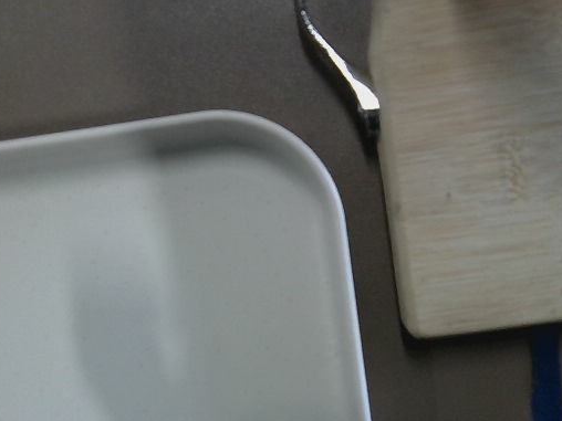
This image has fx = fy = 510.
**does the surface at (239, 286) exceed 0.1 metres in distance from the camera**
yes

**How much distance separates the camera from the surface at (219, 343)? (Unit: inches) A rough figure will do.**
about 6 inches

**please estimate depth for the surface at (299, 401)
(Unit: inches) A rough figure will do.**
about 6 inches

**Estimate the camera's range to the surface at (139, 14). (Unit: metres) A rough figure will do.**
about 0.16 metres

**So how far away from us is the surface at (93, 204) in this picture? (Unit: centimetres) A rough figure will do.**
about 16 centimetres

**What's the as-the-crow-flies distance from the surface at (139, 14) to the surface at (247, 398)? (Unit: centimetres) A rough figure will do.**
about 12 centimetres

